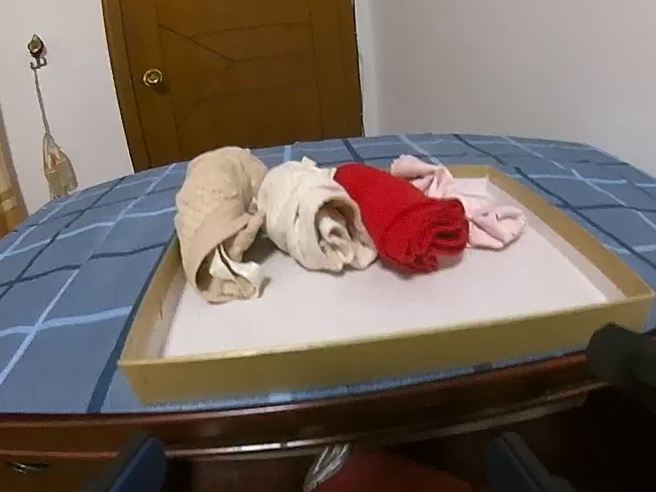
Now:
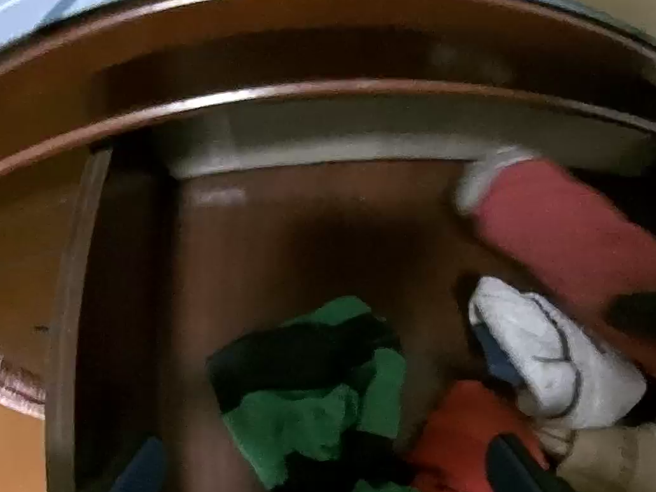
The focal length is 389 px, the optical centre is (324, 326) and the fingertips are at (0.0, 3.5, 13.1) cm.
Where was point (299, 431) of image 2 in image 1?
out of view
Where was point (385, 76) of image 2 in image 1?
[284, 441]
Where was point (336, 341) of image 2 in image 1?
out of view
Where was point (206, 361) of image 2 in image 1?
out of view
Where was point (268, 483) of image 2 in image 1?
out of view
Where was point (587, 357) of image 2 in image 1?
out of view
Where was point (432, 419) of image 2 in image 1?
out of view
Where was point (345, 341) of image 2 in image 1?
out of view
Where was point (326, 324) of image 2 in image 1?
out of view
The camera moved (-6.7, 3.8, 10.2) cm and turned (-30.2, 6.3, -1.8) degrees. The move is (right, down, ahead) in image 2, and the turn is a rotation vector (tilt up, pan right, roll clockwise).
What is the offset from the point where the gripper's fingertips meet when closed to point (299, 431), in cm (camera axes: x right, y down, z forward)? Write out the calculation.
In image 1: out of view, so can't triangulate
Depth ≈ 13.6 cm
Right of the camera = (x - centre x) × depth / focal length = (299 - 324) × 13.6 / 389 = -0.9 cm
Down from the camera = (y - centre y) × depth / focal length = (431 - 326) × 13.6 / 389 = 3.7 cm
From the fingertips = (right, down, depth) - fingertips = (-0.9, 3.7, 13.6) - (0.0, 3.5, 13.1) = (-0.9, 0.2, 0.5) cm
Would closing now pinch that exact spot? yes
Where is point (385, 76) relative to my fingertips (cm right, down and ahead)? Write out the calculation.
In image 1: (284, 441)
Lens distortion: too large to triangulate
Depth ≈ 12.1 cm
Right of the camera ≈ 2.3 cm
Down from the camera ≈ -9.2 cm
From the fingertips = (right, down, depth) - fingertips = (2.3, -9.2, 12.1) - (0.0, 3.5, 13.1) = (2.3, -12.7, -1.0) cm
Would closing now pinch that exact spot? no
